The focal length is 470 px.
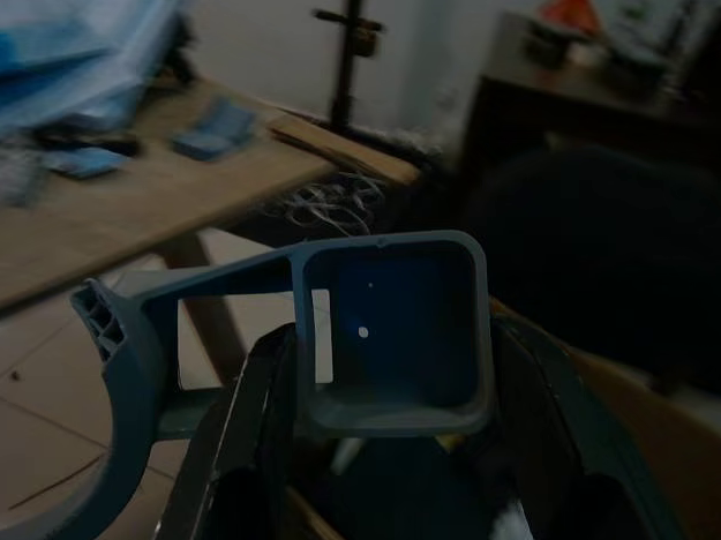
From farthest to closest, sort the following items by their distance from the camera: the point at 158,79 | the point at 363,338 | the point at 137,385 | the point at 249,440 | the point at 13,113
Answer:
the point at 158,79 → the point at 13,113 → the point at 363,338 → the point at 137,385 → the point at 249,440

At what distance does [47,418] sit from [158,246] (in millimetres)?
734

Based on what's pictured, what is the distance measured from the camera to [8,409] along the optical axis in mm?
838

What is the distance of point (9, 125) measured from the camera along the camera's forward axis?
376mm

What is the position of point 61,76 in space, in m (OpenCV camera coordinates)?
(-0.257, -0.166, 0.404)

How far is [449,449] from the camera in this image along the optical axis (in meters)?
0.47

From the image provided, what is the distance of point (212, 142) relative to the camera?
0.40 meters

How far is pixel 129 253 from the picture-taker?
0.29m

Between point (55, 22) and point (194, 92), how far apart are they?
13.3cm

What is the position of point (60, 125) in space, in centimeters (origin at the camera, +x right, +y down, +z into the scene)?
(-25.1, -12.1, 39.3)

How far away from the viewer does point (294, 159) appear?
16.24 inches

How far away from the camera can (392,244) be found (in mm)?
105

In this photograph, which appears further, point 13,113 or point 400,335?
point 13,113

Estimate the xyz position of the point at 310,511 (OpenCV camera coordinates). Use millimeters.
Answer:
(-35, 171, 335)

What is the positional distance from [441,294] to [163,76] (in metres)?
0.48

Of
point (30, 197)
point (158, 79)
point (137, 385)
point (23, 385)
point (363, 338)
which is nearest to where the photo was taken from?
point (137, 385)

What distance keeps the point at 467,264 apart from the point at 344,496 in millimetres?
343

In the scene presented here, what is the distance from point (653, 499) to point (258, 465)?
5.4 centimetres

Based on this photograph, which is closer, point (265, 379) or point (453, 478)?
point (265, 379)

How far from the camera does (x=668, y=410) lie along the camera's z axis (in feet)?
1.51

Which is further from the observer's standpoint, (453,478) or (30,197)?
(453,478)

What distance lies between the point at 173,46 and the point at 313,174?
0.727 ft

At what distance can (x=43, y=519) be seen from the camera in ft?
0.34
